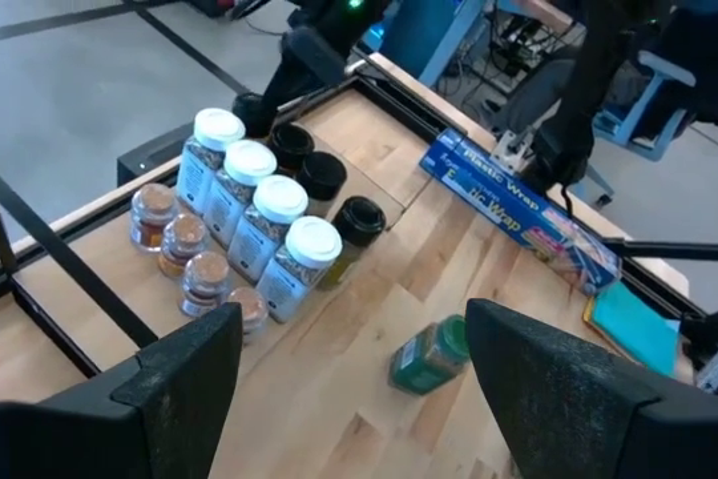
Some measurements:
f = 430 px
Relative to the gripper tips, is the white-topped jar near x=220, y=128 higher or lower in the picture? The white-topped jar near x=220, y=128 is higher in the picture.
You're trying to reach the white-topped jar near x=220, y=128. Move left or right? I'd say left.
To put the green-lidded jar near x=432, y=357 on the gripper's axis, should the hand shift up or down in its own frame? The gripper should go down.
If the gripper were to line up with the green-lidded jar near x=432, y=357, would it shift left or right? The green-lidded jar near x=432, y=357? right.
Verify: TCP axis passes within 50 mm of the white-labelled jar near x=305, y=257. no
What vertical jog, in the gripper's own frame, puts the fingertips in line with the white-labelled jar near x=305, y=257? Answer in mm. Shift 72 mm down.
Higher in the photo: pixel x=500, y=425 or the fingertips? The fingertips are higher in the photo.
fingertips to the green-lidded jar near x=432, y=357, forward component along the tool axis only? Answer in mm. Estimated 253 mm.
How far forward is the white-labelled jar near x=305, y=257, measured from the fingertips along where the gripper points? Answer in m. Estimated 0.221 m.
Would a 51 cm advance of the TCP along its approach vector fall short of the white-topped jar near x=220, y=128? no
